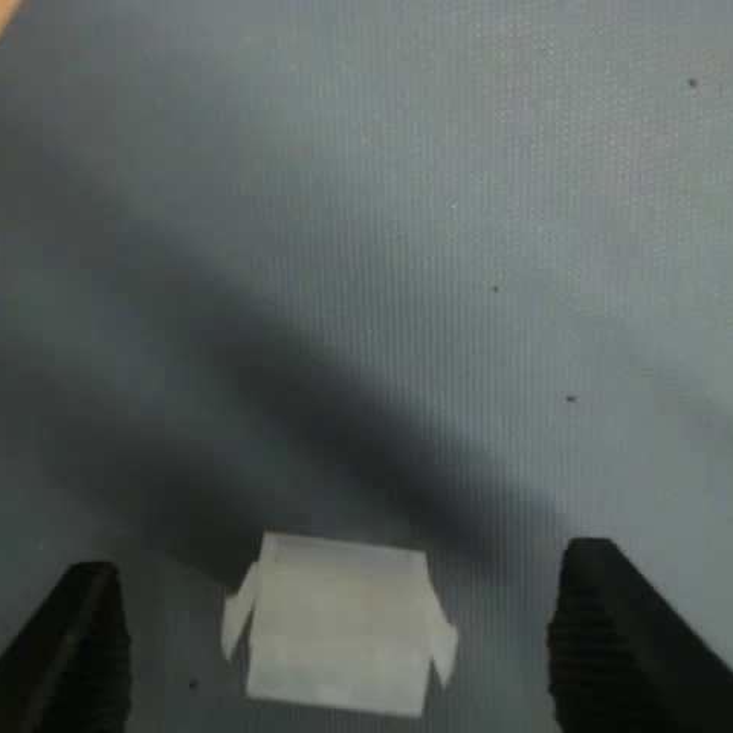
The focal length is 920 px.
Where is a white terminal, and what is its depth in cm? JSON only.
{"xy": [336, 642], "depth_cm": 12.2}
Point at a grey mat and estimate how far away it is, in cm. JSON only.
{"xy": [434, 229], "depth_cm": 13.0}
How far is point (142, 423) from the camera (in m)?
0.142
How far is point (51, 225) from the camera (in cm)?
13.5
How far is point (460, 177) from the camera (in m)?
0.128
